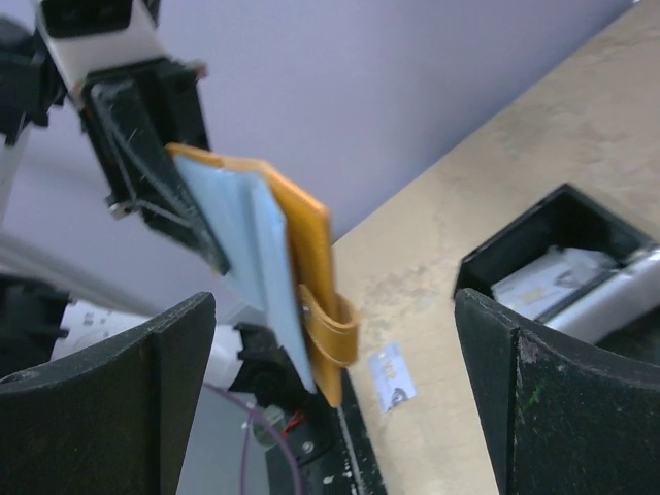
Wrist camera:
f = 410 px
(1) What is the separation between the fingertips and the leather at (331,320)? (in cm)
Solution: About 1.0 centimetres straight-line.
